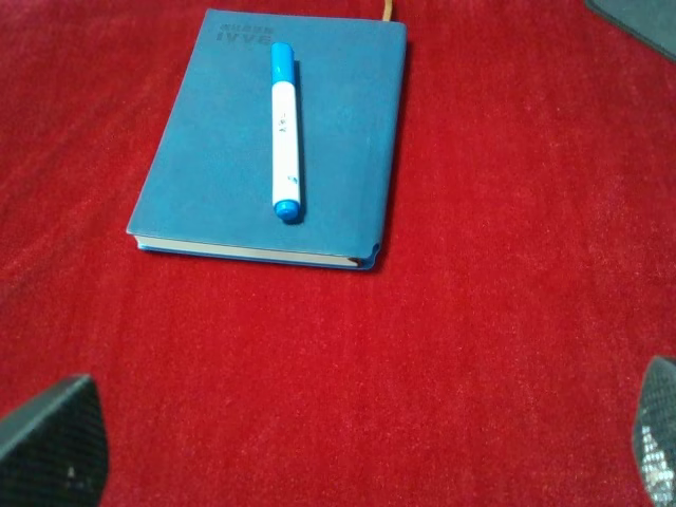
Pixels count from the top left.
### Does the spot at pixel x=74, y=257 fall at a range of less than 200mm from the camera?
No

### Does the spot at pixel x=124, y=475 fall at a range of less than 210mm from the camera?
Yes

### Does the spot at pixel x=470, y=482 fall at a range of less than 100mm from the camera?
No

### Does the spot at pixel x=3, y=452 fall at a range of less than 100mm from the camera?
Yes

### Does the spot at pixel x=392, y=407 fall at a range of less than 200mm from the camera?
No

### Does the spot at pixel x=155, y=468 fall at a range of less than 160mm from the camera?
Yes

